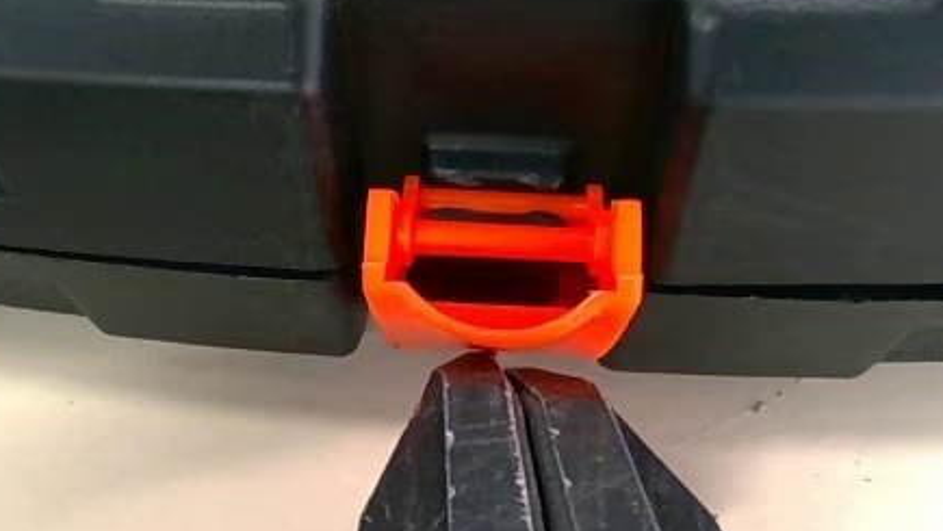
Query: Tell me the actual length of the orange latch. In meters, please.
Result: 0.028 m
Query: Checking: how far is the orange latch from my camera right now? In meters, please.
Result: 0.091 m
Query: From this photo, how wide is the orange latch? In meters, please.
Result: 0.016 m
